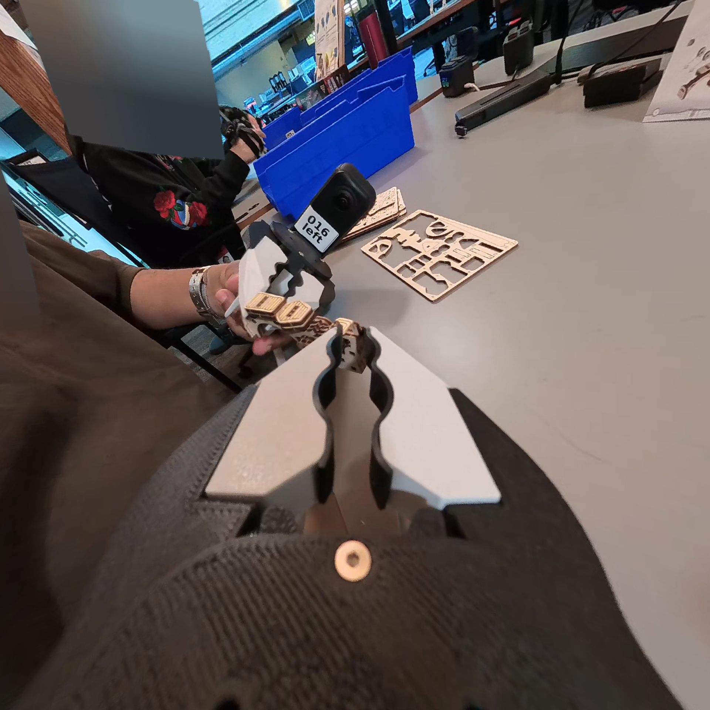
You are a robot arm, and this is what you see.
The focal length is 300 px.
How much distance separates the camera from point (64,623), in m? 0.170 m
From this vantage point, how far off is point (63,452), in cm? 21.5 cm
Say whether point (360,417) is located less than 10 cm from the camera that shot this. No
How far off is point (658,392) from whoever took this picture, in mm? 145 mm
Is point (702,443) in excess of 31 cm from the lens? No
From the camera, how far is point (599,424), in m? 0.147 m
